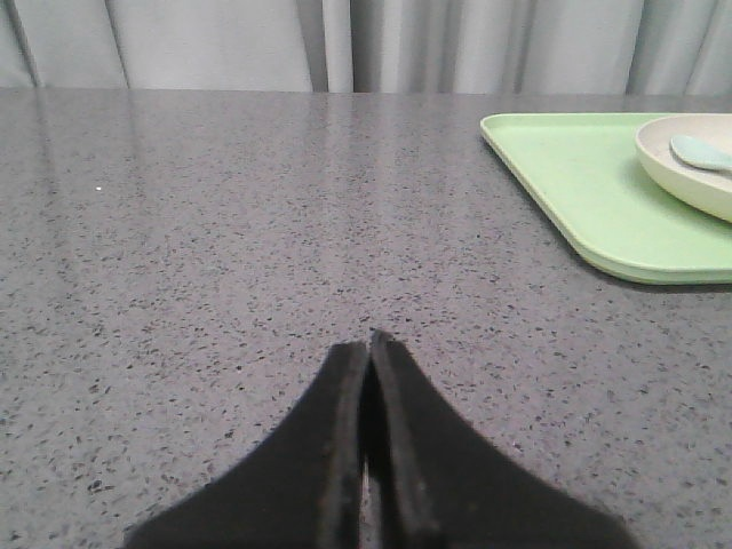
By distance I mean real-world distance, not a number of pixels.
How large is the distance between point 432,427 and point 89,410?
0.16m

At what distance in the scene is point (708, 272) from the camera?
0.26m

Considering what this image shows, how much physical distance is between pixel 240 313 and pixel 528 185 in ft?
0.67

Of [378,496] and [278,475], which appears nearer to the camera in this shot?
[278,475]

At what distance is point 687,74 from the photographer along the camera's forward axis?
2.086ft

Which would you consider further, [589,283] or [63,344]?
[589,283]

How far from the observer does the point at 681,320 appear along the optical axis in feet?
0.81

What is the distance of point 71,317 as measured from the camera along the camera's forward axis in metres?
0.24

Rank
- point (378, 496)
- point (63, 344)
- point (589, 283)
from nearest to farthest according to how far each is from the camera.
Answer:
point (378, 496) < point (63, 344) < point (589, 283)

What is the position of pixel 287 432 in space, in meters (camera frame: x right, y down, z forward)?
(-0.011, 0.027, 0.081)

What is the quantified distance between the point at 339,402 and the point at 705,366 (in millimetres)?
190

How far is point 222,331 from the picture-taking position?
23.5 cm

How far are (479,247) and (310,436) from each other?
237 mm

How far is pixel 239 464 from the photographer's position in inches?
2.86

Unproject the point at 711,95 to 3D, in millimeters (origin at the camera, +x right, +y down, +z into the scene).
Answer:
(393, -175, 645)

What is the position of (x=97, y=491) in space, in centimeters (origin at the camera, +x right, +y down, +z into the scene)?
(-8.0, 7.2, 16.7)

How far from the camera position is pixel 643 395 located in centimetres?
20.6

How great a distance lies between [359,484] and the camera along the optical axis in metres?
0.09

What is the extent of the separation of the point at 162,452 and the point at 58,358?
70 mm

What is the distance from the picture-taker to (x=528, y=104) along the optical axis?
58.2cm

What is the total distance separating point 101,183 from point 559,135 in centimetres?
36.0

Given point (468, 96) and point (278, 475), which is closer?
point (278, 475)

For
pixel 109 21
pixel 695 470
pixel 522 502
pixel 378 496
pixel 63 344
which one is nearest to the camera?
pixel 522 502
